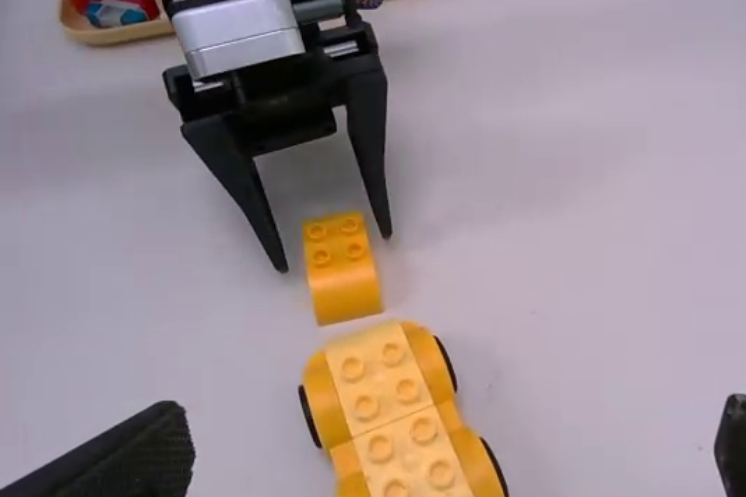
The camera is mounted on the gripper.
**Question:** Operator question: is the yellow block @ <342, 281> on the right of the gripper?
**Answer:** no

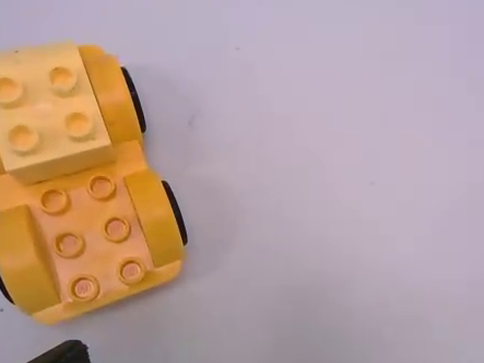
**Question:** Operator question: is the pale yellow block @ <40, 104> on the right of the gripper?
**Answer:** no

